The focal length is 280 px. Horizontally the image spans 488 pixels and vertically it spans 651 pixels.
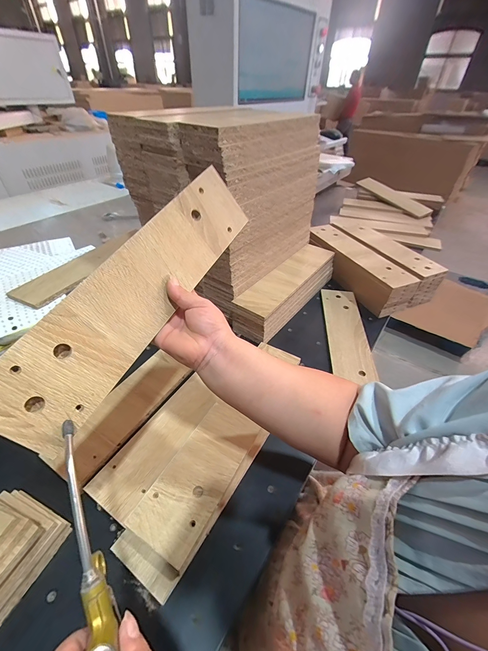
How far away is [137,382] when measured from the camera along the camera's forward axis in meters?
0.535

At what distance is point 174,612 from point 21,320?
1.709ft

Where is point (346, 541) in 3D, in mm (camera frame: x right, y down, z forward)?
(79, 167, 214)

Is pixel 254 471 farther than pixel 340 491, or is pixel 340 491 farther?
pixel 254 471

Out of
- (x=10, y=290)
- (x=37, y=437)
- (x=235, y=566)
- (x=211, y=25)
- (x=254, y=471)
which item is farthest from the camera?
(x=211, y=25)

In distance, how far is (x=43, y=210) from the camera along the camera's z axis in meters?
0.902

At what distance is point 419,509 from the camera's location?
194 mm

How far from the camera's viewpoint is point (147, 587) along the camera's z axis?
32.6 cm

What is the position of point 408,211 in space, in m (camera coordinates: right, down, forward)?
(0.683, -0.472, 1.151)

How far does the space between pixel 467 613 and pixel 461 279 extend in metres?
2.811

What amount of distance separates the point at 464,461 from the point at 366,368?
40.6 centimetres

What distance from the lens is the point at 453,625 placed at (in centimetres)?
16.6

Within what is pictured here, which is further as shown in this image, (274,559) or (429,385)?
(274,559)

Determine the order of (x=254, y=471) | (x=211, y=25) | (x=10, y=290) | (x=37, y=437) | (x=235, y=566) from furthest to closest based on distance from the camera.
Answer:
1. (x=211, y=25)
2. (x=10, y=290)
3. (x=254, y=471)
4. (x=235, y=566)
5. (x=37, y=437)

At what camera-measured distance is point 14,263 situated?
66.6 cm

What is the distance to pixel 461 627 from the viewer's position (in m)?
0.163

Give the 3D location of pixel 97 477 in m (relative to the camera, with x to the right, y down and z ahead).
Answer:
(-0.217, 0.226, 0.410)

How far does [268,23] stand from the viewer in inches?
36.59

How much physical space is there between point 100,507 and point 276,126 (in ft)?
2.315

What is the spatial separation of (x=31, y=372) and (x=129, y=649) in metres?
0.216

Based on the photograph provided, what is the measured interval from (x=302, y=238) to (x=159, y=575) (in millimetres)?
768

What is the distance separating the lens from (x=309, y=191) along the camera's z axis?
70.7 cm

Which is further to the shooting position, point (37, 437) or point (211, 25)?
point (211, 25)
